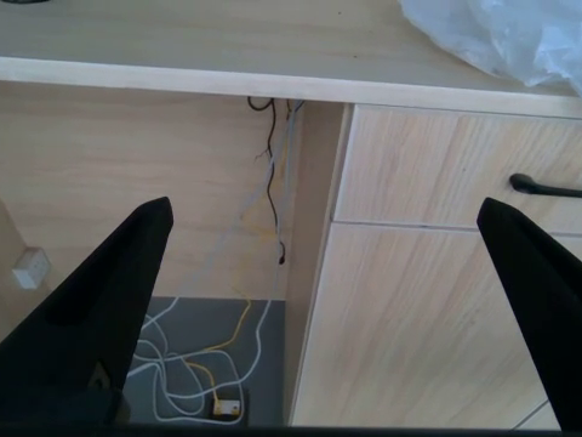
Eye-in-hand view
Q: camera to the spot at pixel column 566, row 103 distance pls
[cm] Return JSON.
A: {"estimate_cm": 33}
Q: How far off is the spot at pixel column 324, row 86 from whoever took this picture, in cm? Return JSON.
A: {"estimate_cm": 33}
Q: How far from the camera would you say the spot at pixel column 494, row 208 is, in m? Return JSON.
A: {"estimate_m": 0.12}
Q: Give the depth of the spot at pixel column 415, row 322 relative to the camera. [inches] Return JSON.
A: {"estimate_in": 22}
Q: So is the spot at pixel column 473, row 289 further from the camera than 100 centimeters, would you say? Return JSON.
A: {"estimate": false}
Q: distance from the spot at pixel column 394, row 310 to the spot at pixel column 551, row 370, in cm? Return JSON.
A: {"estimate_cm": 45}
